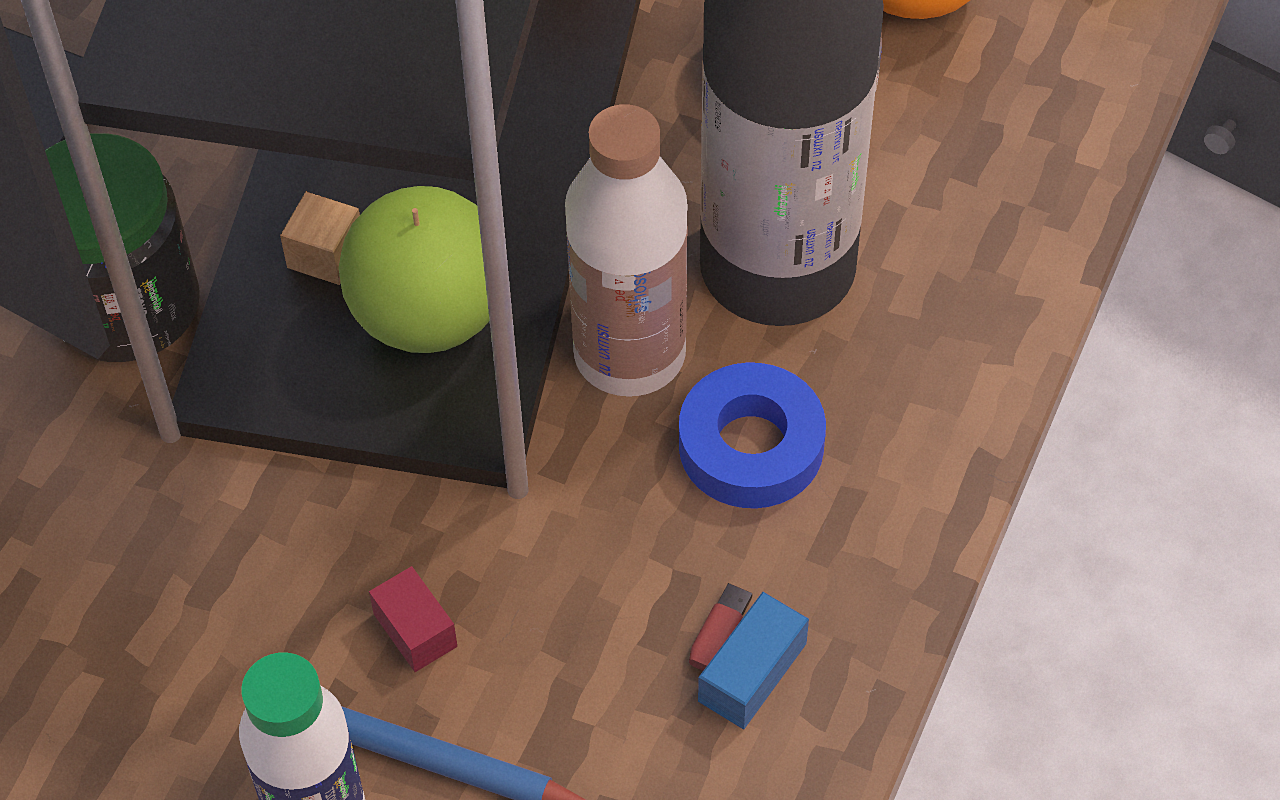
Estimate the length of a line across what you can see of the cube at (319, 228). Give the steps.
Physical size ≈ 3.7 cm
Endpoints: (306, 273), (329, 199)
Apparent size = sqrt((329 - 306)^2 + (273 - 199)^2) = 77 px
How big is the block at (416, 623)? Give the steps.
Physical size ≈ 4.0 cm
Endpoints: (386, 581), (440, 656)
Apparent size = sqrt((440 - 386)^2 + (656 - 581)^2) = 92 px
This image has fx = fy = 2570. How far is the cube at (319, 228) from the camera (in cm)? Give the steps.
Depth = focal length * physical size / apparent size = 2570 * 3.7 / 77 = 123.5 cm
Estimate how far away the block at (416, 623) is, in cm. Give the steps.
Depth = focal length * physical size / apparent size = 2570 * 4.0 / 92 = 111.7 cm
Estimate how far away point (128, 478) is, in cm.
118.1
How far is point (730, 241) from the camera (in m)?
1.180
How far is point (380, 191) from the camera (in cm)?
125.1
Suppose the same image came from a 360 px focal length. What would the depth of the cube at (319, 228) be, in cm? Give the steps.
Depth = focal length * physical size / apparent size = 360 * 3.7 / 77 = 17.3 cm
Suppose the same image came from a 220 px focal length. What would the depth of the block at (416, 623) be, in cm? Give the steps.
Depth = focal length * physical size / apparent size = 220 * 4.0 / 92 = 9.6 cm
